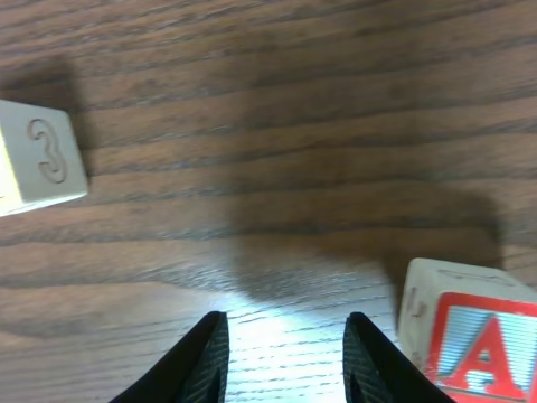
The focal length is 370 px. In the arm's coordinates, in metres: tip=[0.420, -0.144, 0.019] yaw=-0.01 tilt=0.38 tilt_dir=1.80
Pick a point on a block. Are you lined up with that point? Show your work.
Block: pixel (2, 166)
Going straight down, the gripper lands at: (287, 294)
Gap right in the picture ≈ -0.074 m
Gap up in the picture ≈ 0.042 m
Picture right, in the arm's axes = (cos(yaw), sin(yaw)) = (cos(-0.01), sin(-0.01)) = (1.000, -0.010)
Picture up, in the arm's axes = (-sin(yaw), cos(yaw)) = (0.010, 1.000)
Move = gap right · picture right + gap up · picture up = -0.074 · (1.000, -0.010) + 0.042 · (0.010, 1.000) = (-0.074, 0.043) m
New position = tip + move = (0.420, -0.144) + (-0.074, 0.043) = (0.346, -0.101) m
Distance to move = √((-0.074)² + 0.043²) = 0.086 m
Lined up (within 0.02 m)? 0.086 ≥ 0.02, so no
